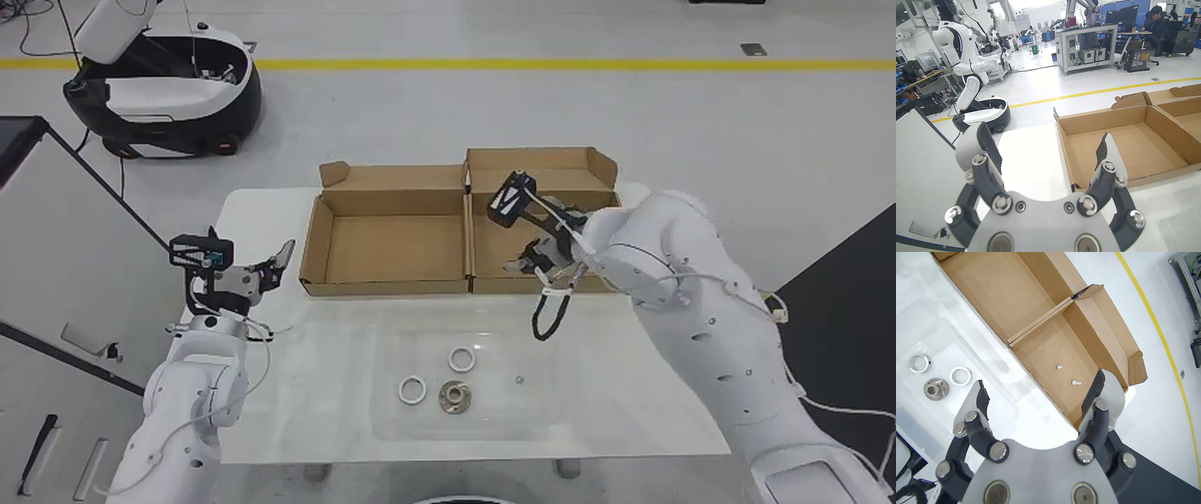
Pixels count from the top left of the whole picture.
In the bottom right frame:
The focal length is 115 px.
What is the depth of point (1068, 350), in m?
0.367
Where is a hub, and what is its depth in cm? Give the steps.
Position in the image: (935, 390)
Endpoints: (936, 378), (936, 400)
Size in the image = 400 - 378 = 22 px
True size ≈ 5.5 cm
Depth = focal length * true size / size in the image = 115 * 5.5 / 22 = 28.8 cm
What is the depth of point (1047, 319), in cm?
28.1
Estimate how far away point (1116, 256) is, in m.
1.210
